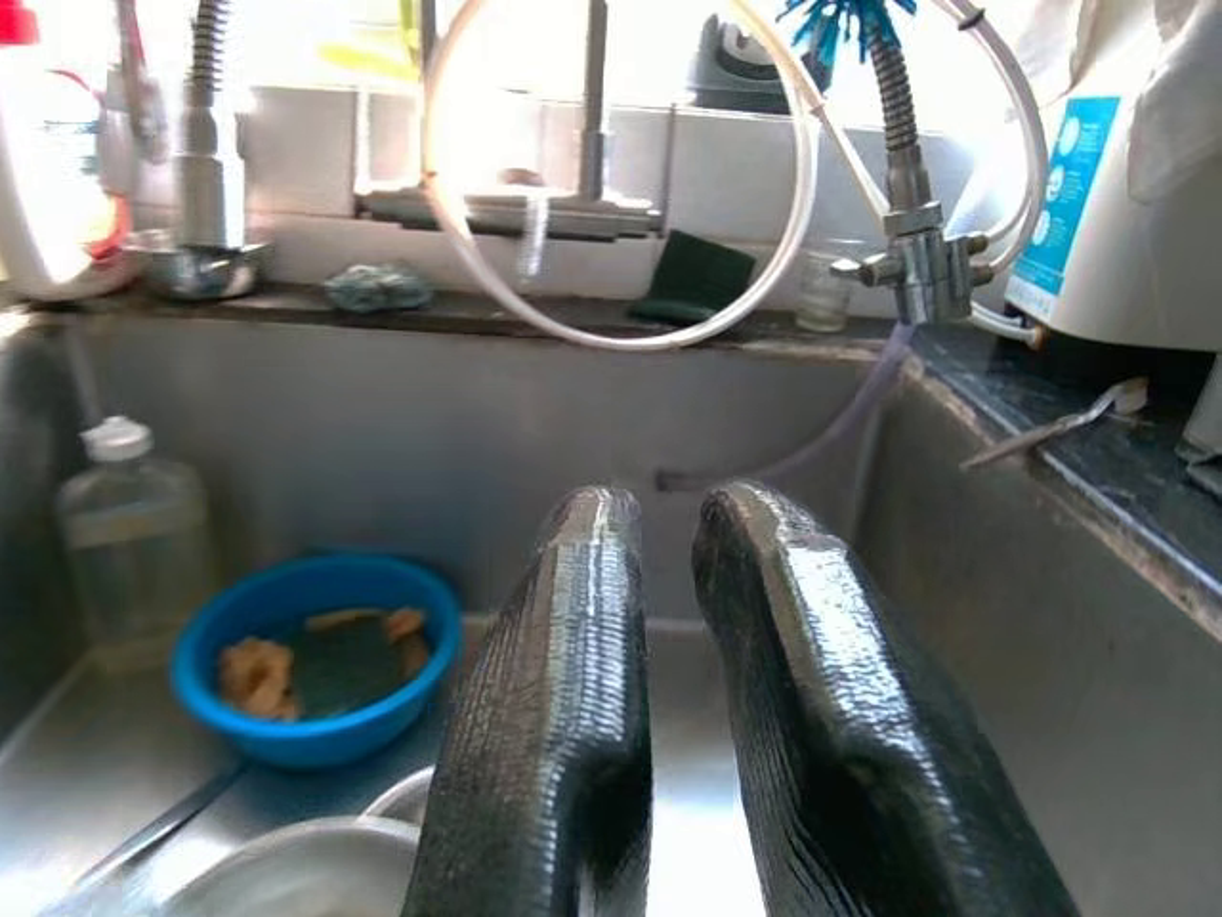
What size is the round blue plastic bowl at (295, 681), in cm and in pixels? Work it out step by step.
Physical size ≈ 14.9 cm
Opposite edges: (243, 752), (388, 557)
Apparent size = √((388 - 243)² + (752 - 557)²) = 243 px
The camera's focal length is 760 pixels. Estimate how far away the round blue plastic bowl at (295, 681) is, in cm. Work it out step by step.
Distance = focal length · physical size / apparent size = 760 · 14.9 / 243 = 46.6 cm
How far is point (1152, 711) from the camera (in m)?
0.26
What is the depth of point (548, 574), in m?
0.07
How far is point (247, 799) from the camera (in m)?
0.40
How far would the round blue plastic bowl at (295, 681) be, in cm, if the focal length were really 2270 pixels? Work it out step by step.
Distance = focal length · physical size / apparent size = 2270 · 14.9 / 243 = 139.2 cm
